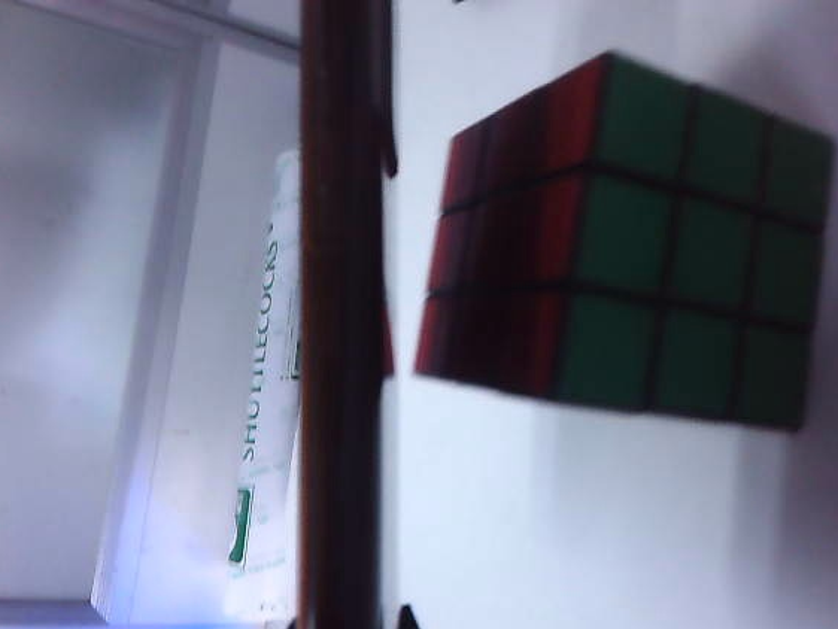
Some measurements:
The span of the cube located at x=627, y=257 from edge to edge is 7.5 cm.
